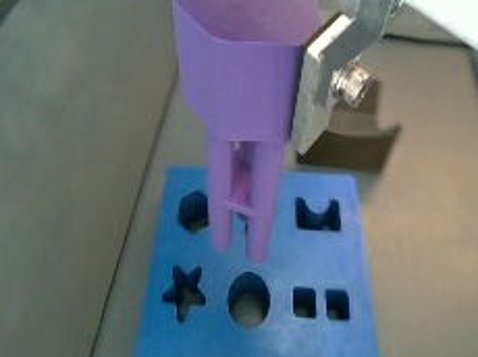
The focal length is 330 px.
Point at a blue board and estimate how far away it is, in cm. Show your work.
Position in the image: (312, 331)
Opposite edges: (148, 290), (368, 290)
Size in the image = 368 − 148 = 220 px
Real size ≈ 22.4 cm
Depth = focal length × real size ÷ size in the image = 330 × 22.4 ÷ 220 = 33.6 cm
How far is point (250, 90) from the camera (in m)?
0.144
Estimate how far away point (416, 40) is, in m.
0.571
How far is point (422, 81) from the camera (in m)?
0.527
